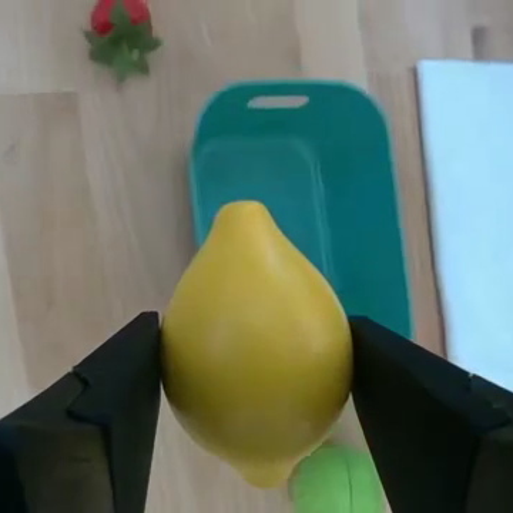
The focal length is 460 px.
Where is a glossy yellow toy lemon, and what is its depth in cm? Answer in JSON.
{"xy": [254, 349], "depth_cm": 8.6}
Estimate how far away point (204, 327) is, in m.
0.090
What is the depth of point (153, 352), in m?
0.088
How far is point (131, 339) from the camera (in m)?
0.089
